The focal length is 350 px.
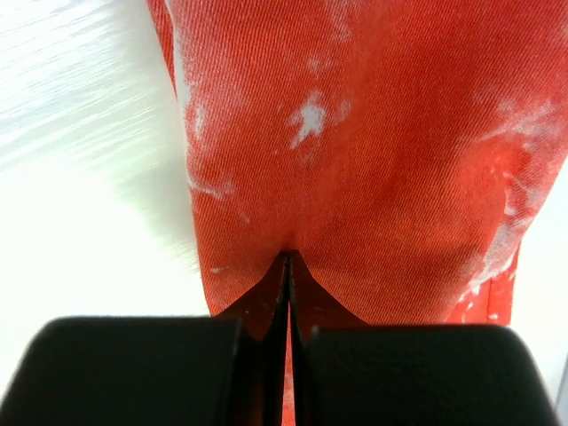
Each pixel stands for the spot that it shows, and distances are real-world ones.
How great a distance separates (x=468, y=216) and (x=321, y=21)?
0.098m

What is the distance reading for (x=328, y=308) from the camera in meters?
0.085

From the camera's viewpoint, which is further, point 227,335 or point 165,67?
point 165,67

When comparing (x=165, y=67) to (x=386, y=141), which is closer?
(x=165, y=67)

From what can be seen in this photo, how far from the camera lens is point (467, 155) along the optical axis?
13.9 centimetres

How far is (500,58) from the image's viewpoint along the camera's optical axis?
0.418ft

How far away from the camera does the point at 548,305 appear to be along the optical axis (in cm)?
25.7

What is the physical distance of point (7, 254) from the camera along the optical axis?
0.366ft

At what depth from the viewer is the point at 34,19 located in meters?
0.088

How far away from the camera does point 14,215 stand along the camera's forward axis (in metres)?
0.108

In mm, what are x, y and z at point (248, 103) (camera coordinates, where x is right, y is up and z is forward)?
(-13, 36, 114)

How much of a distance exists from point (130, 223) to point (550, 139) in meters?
0.173

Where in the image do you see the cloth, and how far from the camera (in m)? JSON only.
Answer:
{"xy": [373, 160], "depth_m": 0.140}

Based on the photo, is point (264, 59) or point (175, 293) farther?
point (175, 293)

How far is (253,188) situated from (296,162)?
0.019 m

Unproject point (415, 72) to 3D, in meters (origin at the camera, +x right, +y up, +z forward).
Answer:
(0.047, 0.053, 0.129)

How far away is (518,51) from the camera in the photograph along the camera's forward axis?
127 mm

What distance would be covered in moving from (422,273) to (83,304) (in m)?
0.139
